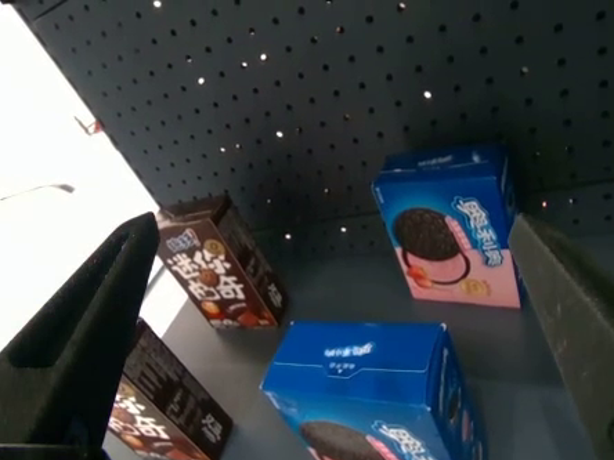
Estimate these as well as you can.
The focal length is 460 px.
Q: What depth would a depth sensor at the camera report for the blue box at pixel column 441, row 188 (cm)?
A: 33.1cm
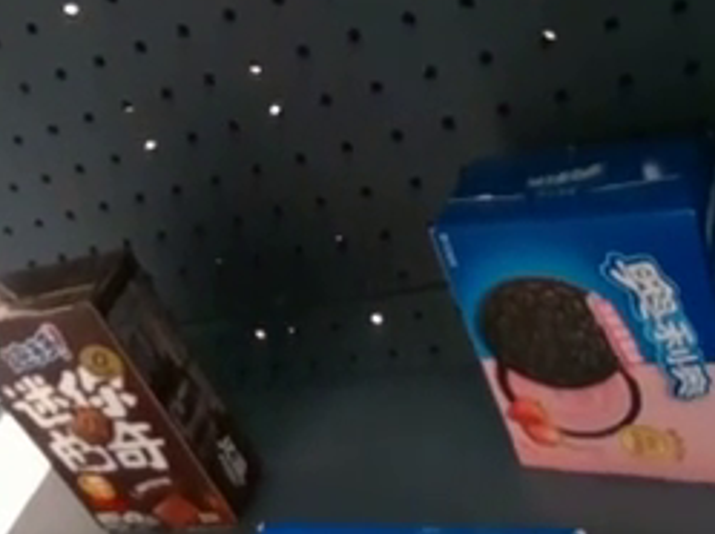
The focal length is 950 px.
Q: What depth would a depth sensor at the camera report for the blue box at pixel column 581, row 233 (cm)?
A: 32.3cm
